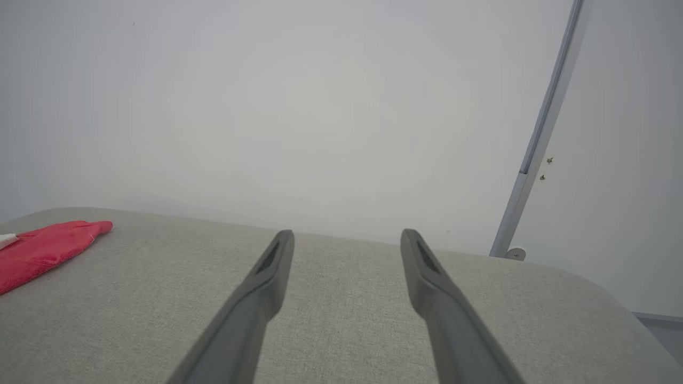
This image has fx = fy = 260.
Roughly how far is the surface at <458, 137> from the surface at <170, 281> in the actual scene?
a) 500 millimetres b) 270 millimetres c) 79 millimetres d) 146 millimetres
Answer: a
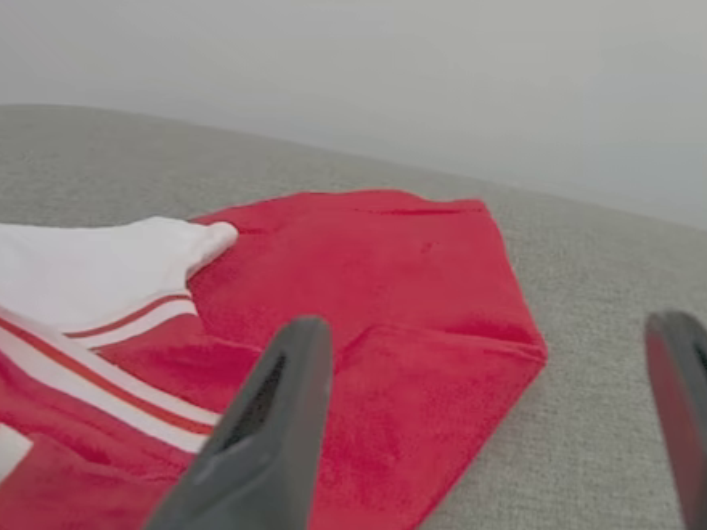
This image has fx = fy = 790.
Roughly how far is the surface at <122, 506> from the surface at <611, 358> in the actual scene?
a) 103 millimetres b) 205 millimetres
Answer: b
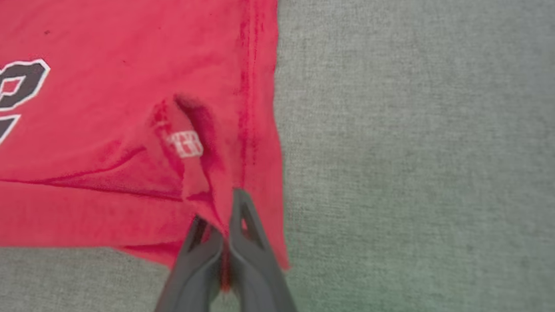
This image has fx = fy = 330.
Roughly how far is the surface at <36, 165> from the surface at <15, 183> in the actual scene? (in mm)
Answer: 11 millimetres
